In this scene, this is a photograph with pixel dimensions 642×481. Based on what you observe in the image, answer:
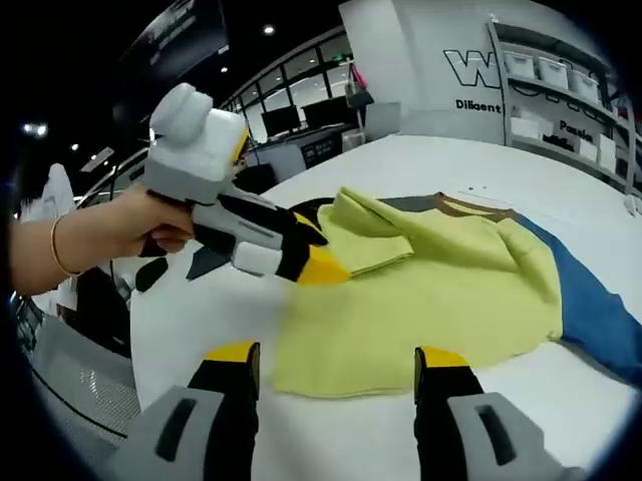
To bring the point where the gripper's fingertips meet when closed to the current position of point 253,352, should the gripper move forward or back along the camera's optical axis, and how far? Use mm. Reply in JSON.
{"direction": "back", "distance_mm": 35}

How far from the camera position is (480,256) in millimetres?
177

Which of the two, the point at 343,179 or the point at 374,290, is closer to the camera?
the point at 374,290

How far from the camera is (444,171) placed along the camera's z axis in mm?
413

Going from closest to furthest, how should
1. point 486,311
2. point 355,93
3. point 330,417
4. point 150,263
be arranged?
point 330,417 → point 486,311 → point 150,263 → point 355,93

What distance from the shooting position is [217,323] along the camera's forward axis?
206mm

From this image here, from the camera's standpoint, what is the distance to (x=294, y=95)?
3.287m

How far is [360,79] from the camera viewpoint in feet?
5.987

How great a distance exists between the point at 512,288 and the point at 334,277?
0.568 ft

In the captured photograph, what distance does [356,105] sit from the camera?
6.574 ft

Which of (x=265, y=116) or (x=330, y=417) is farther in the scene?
(x=265, y=116)

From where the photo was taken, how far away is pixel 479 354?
11.8 centimetres

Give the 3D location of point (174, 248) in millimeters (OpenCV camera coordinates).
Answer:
(-135, -2, 143)

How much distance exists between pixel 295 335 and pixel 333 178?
416 millimetres

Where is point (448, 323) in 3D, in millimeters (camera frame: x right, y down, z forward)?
(95, 59, 148)

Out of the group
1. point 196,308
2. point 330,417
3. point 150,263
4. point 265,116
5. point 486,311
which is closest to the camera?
point 330,417

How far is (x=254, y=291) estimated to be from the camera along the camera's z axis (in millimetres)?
239

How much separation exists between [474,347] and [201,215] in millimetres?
217

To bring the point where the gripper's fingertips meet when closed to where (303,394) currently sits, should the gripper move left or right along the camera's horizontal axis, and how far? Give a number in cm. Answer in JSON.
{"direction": "left", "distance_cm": 3.3}

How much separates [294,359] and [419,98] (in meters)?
2.573

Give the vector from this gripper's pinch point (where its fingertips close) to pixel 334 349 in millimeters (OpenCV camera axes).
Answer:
(-10, 23, 29)

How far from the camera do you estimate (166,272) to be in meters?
0.338

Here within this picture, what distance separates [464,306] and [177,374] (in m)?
0.296

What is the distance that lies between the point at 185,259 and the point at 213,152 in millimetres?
360

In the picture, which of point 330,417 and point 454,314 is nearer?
point 330,417

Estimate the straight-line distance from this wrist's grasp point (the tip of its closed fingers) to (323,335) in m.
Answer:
0.049

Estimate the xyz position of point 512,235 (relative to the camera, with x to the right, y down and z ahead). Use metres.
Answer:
(0.198, -0.016, 0.172)
